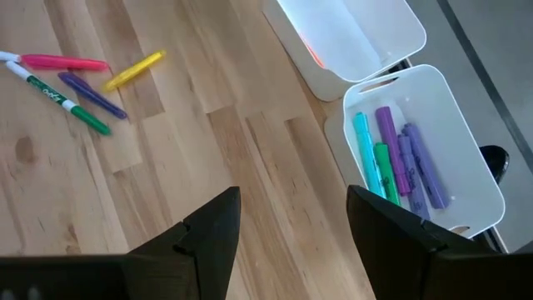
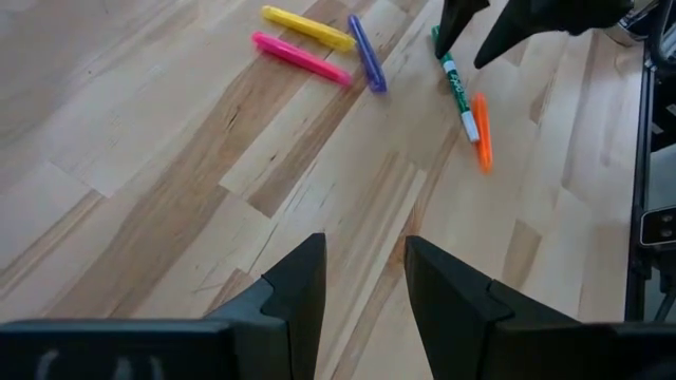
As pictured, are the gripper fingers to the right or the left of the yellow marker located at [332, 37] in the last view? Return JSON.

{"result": "right"}

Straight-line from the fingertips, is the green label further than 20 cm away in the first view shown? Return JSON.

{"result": true}

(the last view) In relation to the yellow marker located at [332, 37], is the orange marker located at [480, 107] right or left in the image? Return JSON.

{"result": "right"}

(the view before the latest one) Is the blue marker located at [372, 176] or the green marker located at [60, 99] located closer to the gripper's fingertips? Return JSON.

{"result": "blue marker"}

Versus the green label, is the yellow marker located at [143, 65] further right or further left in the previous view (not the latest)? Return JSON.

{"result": "right"}

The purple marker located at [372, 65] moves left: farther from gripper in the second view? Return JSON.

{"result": false}

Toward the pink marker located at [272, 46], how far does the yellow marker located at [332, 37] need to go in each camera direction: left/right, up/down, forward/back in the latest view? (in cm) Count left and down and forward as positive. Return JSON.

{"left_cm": 4.9, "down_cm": 1.9, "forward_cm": -2.5}

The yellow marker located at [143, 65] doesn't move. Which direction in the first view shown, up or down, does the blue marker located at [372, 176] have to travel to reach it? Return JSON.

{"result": "up"}

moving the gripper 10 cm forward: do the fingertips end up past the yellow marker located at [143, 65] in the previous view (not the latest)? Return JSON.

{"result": false}

